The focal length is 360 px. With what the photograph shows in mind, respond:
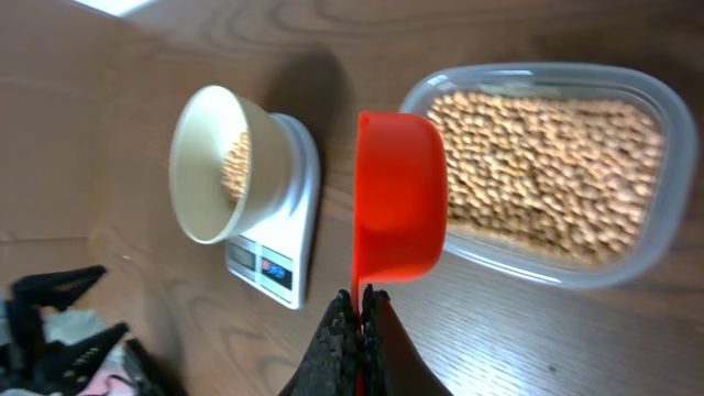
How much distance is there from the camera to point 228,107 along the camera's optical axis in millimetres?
410

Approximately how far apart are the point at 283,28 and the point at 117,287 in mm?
752

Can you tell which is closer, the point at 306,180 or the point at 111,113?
the point at 306,180

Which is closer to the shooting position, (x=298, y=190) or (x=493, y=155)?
(x=493, y=155)

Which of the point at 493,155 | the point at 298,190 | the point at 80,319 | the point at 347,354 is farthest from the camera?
the point at 80,319

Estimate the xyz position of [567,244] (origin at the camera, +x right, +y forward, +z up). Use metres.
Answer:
(0.128, 0.207, -0.028)

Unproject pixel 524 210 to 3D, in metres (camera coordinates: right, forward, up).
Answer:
(0.111, 0.225, -0.009)

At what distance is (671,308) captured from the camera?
0.212 metres

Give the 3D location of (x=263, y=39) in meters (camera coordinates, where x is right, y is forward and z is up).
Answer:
(-0.117, 0.488, 0.216)

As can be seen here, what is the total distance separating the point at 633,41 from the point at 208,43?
1.882 ft

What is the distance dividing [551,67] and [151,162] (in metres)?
0.749

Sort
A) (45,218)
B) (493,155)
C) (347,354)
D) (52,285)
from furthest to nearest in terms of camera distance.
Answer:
1. (45,218)
2. (52,285)
3. (493,155)
4. (347,354)

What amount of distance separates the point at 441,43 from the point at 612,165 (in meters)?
0.182

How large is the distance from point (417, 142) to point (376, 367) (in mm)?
63

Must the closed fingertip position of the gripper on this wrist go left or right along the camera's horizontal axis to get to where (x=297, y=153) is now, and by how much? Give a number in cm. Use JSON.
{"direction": "left", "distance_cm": 5.5}

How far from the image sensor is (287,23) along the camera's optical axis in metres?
0.455

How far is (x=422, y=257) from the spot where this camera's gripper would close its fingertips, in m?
0.028

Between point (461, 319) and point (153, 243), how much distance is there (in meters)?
0.642

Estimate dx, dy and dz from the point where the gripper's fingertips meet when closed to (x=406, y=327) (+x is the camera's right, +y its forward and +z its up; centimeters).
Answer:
(5.4, 23.5, -8.7)

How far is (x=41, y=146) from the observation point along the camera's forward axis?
87.3 centimetres

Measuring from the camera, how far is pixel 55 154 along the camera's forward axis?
0.896 meters

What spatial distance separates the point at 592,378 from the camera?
236 millimetres

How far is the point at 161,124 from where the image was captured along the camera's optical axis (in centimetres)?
70.6

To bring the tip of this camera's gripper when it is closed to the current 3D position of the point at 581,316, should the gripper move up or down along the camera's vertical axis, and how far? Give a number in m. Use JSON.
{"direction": "down", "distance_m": 0.047}

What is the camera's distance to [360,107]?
373 millimetres

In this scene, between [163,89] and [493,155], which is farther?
[163,89]

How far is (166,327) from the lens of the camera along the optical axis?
0.667 meters
